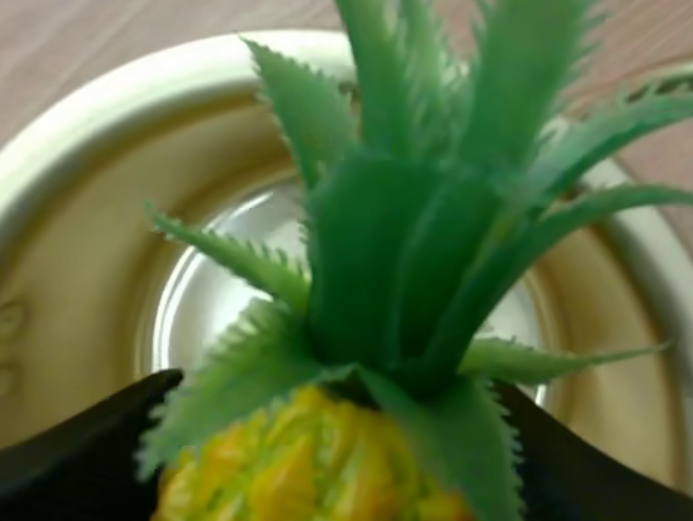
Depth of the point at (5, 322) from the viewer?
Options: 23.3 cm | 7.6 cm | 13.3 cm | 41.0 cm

13.3 cm

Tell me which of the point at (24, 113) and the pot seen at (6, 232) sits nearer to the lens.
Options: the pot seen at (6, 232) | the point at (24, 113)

the pot seen at (6, 232)

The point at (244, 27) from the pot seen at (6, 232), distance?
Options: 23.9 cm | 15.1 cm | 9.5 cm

9.5 cm

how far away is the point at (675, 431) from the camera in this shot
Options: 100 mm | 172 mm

100 mm

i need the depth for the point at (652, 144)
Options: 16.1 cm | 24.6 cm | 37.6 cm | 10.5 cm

16.1 cm

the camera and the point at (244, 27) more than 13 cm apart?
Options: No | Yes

Yes

